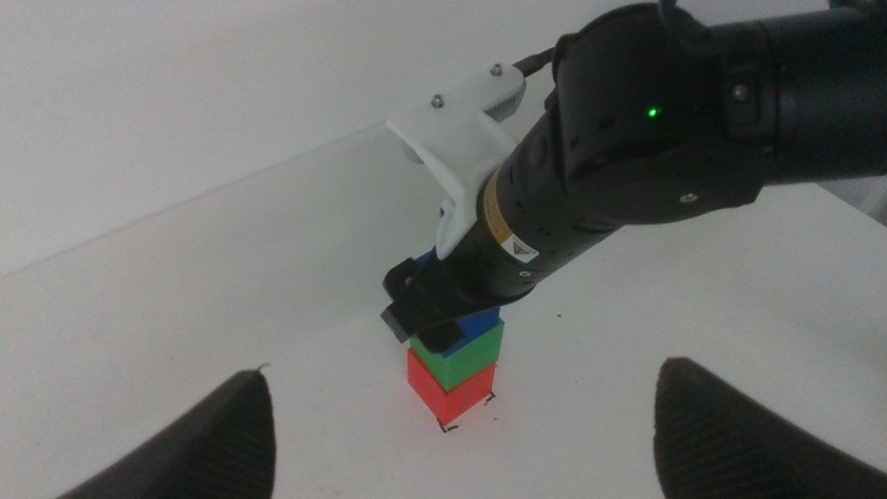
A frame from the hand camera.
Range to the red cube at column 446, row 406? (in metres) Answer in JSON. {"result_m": 0.482}
